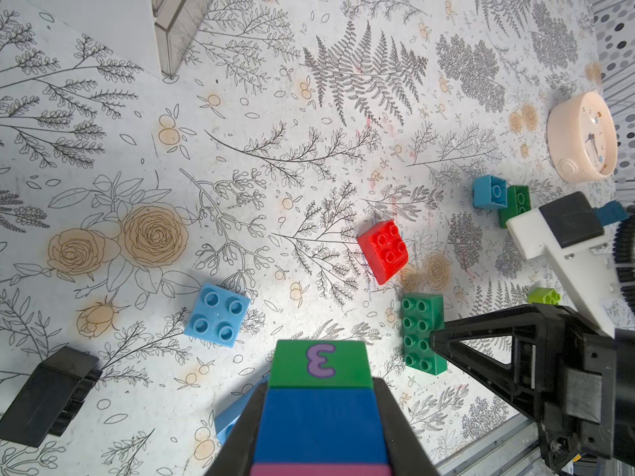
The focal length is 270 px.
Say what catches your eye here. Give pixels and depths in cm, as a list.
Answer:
- light blue square brick [217, 316]: 17.2 cm
- black brick [50, 395]: 12.7 cm

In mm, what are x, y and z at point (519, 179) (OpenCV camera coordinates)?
(276, -75, 369)

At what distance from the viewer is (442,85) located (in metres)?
0.314

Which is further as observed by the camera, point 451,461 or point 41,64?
point 451,461

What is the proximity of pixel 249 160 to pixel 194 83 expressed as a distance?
0.205 feet

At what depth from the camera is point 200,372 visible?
0.184 meters

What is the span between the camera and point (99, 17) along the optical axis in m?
0.151

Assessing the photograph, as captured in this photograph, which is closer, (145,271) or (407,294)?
(145,271)

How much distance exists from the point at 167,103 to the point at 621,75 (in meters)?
0.835

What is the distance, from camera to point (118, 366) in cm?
16.4

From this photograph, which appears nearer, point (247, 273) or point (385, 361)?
point (247, 273)

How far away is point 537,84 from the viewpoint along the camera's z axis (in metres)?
0.409

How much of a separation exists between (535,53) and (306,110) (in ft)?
1.371

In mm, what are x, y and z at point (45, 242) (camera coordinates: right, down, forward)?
(-158, 2, 154)

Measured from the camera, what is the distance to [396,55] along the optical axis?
285mm

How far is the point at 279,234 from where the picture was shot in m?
0.215

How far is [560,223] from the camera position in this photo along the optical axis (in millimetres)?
184

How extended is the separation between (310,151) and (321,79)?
65mm
